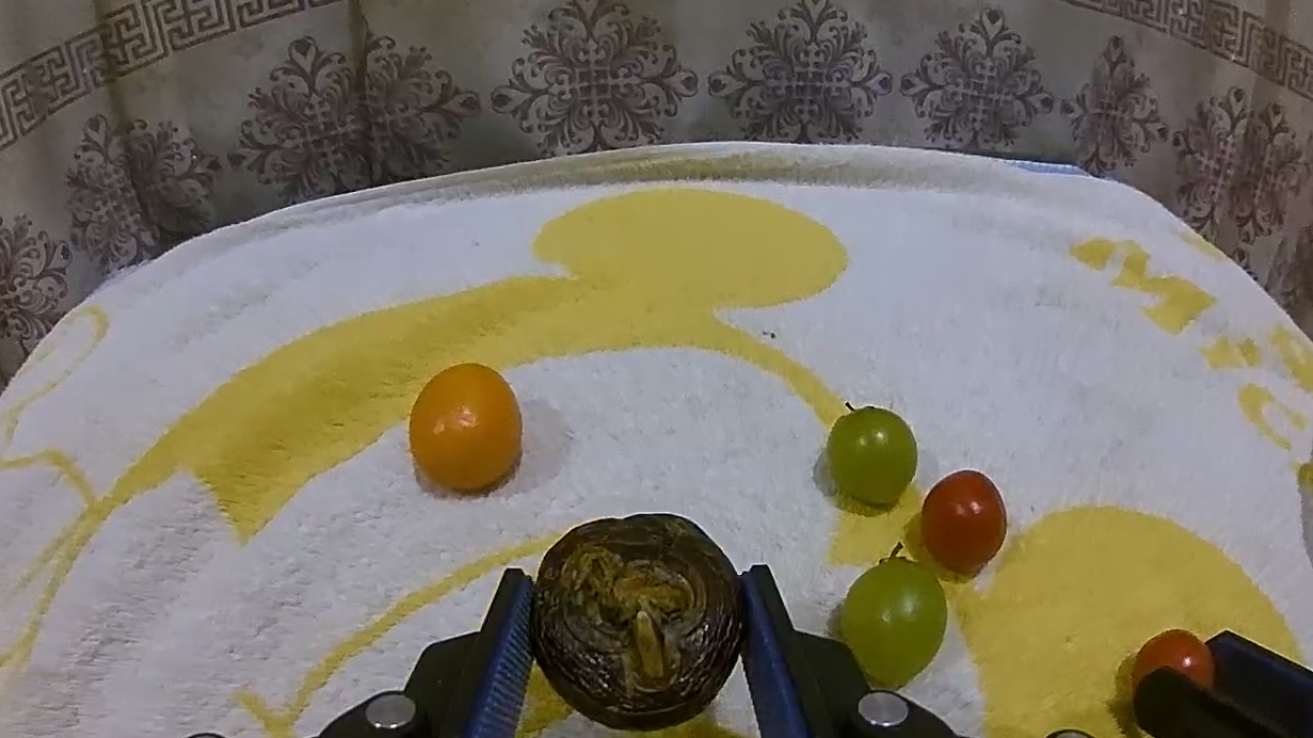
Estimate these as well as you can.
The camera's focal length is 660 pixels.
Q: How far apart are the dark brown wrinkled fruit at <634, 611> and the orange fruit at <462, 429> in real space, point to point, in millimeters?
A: Roughly 109 mm in a straight line.
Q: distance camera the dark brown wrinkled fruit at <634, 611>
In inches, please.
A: Looks like 4.1 in.
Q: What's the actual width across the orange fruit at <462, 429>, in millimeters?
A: About 36 mm, judging by the image.
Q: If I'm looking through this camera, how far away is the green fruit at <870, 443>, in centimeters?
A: Close to 18.7 cm.
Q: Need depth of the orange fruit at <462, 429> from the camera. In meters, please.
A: 0.195 m.
